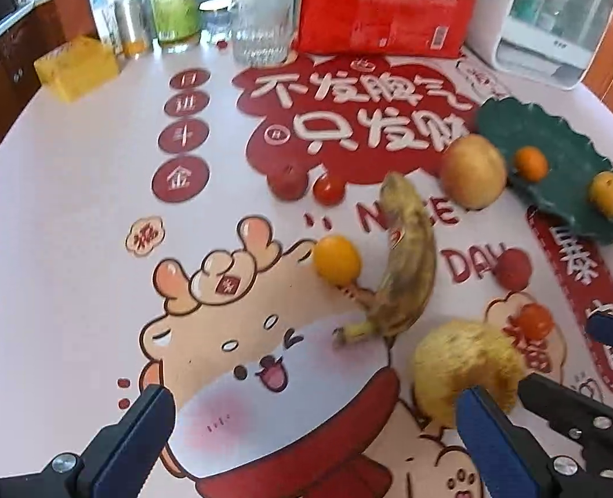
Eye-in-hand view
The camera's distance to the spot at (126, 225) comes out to 0.280 m.
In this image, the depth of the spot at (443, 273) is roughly 0.267 m.
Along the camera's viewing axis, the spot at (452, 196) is 0.304 m out.
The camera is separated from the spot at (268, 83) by 0.415 m.
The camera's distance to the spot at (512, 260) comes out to 0.246 m.
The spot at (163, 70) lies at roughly 0.444 m from the camera.
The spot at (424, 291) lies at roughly 0.224 m from the camera.
